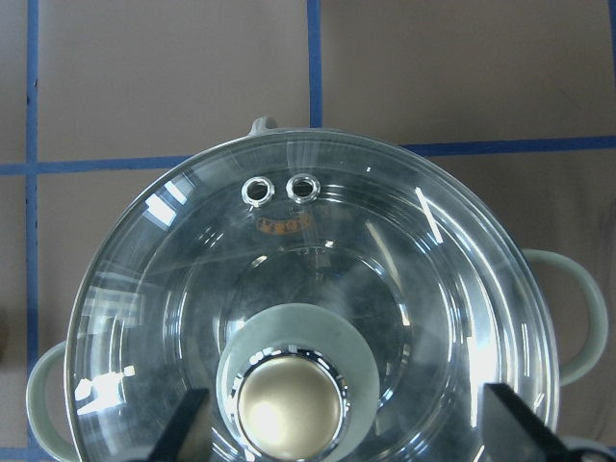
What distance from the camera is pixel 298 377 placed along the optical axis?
6.25 inches

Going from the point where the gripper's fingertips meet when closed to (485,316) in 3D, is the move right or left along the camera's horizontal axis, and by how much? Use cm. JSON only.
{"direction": "right", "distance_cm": 7.4}

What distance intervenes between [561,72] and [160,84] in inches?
12.76

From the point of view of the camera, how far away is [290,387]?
0.159 metres

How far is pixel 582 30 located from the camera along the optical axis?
35.0 cm

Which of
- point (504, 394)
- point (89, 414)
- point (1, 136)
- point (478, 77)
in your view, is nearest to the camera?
point (504, 394)

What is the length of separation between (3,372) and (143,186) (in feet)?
0.645

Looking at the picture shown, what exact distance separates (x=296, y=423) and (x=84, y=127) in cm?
32.4

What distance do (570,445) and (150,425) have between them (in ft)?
0.992

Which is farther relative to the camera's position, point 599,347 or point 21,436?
point 21,436

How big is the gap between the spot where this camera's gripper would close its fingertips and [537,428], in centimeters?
6.6

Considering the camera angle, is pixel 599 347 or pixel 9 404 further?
pixel 9 404

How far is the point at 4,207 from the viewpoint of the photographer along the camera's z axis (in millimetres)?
376

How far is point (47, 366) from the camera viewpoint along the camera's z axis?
0.243m

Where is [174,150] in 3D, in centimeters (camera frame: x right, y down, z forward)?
(-11.5, -6.4, 36.7)

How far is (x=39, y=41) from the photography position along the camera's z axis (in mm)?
379

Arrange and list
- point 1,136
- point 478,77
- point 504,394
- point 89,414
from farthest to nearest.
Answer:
point 1,136 → point 478,77 → point 89,414 → point 504,394

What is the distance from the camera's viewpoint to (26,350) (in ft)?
1.214

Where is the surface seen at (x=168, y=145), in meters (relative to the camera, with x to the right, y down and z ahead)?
(-0.120, -0.068, 0.367)

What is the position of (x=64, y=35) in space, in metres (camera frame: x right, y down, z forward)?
(-0.212, -0.165, 0.377)

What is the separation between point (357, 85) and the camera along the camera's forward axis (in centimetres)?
36.0

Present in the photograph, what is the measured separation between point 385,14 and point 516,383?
0.953ft

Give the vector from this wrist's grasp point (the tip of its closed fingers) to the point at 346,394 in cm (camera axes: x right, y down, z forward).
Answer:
(0.1, 0.1, 0.4)

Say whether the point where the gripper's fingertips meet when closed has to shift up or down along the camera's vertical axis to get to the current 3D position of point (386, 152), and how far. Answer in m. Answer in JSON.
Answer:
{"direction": "up", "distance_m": 0.097}

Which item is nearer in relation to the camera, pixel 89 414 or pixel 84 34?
pixel 89 414

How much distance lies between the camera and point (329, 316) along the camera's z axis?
0.185m

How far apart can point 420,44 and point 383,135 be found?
79 millimetres
